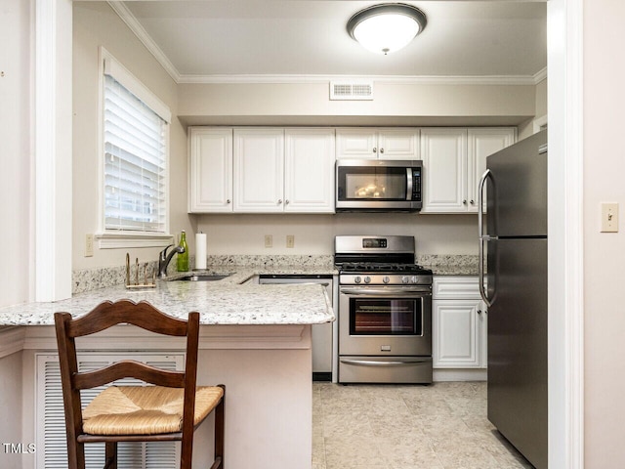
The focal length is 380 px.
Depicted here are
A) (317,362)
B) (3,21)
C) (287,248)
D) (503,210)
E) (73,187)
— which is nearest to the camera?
(3,21)

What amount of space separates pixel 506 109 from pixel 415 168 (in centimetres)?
86

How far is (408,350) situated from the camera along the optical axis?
10.1 feet

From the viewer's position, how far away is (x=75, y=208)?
5.82 ft

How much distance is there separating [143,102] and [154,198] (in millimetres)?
658

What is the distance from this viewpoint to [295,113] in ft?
10.3

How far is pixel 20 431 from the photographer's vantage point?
1.39 meters

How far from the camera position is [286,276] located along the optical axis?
123 inches

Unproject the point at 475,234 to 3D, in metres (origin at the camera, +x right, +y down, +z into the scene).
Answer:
(1.60, 0.00, 3.75)

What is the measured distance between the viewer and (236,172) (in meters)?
3.43

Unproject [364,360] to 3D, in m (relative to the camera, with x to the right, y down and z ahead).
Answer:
(0.42, 1.01, 3.08)

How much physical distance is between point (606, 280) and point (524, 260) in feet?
1.60

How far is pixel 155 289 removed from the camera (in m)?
1.91

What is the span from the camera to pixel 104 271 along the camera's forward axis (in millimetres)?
1995

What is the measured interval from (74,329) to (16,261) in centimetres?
64

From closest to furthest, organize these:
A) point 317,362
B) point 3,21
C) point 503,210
1. point 3,21
2. point 503,210
3. point 317,362

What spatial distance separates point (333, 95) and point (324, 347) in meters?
2.07

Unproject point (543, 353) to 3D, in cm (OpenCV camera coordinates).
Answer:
(108, 56, 179)

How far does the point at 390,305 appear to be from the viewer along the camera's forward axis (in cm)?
311

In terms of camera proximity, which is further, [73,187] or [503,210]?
[503,210]

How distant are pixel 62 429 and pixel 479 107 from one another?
3397 millimetres

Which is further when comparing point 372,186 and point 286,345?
point 372,186

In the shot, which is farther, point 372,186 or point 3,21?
point 372,186
